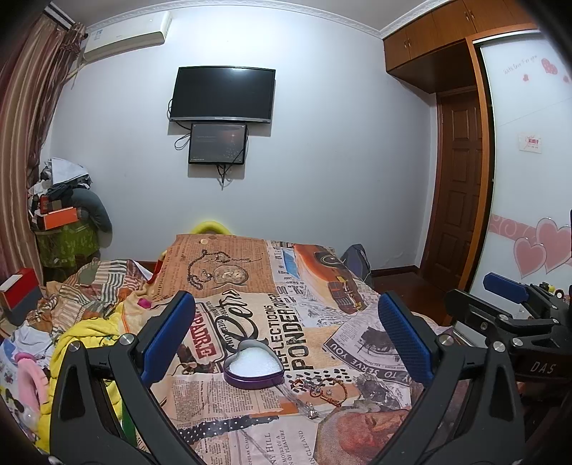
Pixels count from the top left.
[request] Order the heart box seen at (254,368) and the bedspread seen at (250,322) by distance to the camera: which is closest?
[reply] I'd say the heart box.
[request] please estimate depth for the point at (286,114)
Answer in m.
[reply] 1.50 metres or so.
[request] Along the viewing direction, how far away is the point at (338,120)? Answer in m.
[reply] I'd estimate 1.59 metres.
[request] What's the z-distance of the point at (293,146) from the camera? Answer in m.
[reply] Estimated at 1.57 metres.
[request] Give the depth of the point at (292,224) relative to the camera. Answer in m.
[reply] It's 1.73 metres away.
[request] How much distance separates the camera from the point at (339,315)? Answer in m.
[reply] Maybe 0.55 metres.
